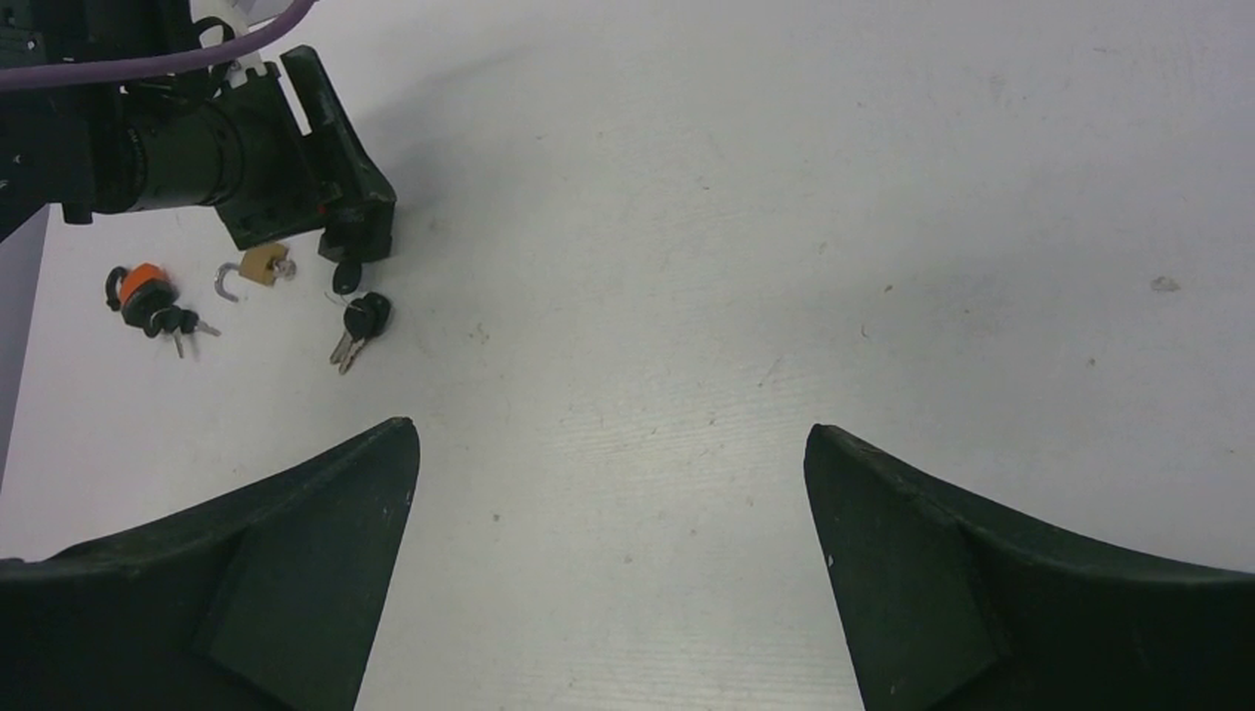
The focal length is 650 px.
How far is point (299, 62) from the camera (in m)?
0.399
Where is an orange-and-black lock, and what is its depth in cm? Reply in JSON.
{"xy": [141, 295], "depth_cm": 55.2}
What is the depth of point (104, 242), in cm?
62.1
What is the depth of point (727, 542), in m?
0.371
